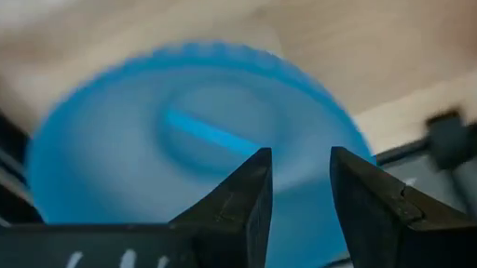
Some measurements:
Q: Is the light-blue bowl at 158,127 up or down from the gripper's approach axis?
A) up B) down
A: B
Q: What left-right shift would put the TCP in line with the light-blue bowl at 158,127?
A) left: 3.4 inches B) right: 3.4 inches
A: A
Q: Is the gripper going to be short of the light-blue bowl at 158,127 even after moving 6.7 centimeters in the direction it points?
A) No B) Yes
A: B
